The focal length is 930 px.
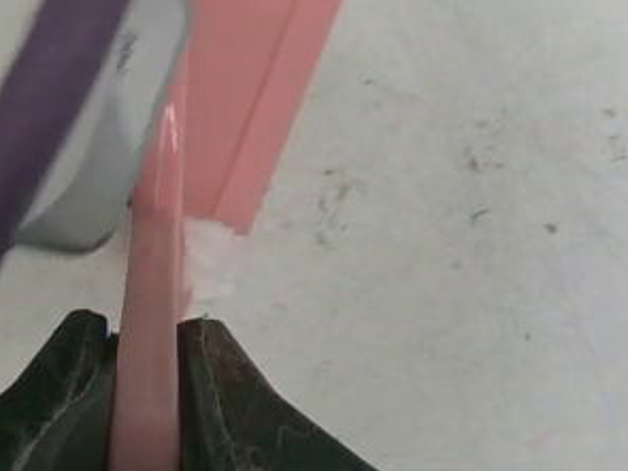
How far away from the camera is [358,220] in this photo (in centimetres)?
33.2

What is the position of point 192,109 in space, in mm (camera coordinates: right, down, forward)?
(-40, -41, 301)

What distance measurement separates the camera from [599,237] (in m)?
0.363

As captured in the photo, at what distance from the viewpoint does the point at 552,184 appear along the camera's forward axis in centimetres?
35.0

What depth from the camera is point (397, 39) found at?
12.45 inches

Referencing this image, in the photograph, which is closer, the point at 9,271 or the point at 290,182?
the point at 9,271

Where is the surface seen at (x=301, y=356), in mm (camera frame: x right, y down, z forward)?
(-6, 44, 342)

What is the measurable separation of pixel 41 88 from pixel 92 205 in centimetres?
3.6

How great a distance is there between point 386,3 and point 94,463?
243 millimetres

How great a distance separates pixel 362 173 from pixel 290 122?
0.107 ft

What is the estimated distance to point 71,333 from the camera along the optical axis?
12.5 centimetres

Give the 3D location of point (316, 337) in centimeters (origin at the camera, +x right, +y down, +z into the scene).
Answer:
(-0.1, 3.7, 34.1)

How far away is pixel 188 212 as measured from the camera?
0.312 m

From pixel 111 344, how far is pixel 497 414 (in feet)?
0.904

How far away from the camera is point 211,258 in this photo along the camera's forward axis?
321 mm

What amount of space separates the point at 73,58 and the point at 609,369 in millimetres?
330

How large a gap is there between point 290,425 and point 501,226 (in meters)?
0.264

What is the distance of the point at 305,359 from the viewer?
0.343m

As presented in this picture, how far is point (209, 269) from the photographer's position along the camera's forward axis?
0.322 meters
